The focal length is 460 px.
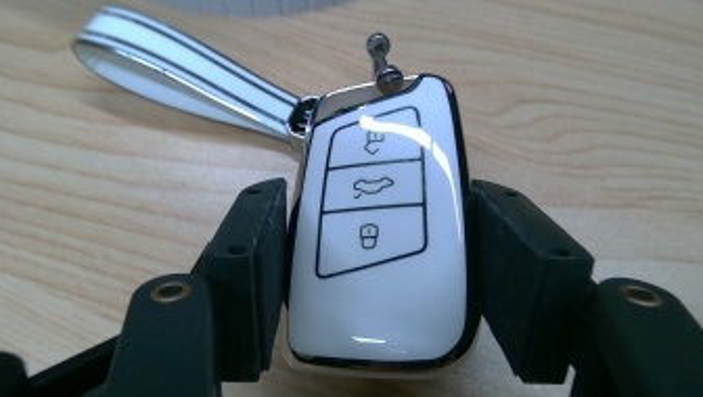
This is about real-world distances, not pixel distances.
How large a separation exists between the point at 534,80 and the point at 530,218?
8.9 cm

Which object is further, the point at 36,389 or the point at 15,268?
the point at 15,268

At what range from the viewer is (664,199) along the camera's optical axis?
0.136 m

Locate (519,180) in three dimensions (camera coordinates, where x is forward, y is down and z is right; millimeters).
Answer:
(138, -5, 51)

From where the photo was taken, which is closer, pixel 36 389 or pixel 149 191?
pixel 36 389

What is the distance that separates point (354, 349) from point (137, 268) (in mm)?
72

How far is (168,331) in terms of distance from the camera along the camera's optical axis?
6.1 cm

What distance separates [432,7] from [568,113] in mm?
64

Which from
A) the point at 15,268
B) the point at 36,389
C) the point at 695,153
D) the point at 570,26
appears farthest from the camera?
the point at 570,26

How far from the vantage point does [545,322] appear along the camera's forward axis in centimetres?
7.6

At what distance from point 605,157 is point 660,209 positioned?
0.84 inches

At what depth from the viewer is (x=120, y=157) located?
139 mm

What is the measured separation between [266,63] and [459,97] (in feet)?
0.219

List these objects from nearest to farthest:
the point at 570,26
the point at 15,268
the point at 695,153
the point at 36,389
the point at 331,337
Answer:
the point at 36,389 < the point at 331,337 < the point at 15,268 < the point at 695,153 < the point at 570,26

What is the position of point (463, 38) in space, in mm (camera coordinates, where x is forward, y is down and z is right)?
(165, -58, 40)

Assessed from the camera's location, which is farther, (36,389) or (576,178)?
(576,178)

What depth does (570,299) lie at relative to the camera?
2.91 inches

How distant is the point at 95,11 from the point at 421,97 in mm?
137

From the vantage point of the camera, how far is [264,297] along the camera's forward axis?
7.8cm

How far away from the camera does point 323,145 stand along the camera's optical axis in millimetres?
108

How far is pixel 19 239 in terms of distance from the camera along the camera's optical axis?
0.126 meters

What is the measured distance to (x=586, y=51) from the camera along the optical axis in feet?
0.537

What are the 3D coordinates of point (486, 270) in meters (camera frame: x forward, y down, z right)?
(0.092, 0.015, 0.027)
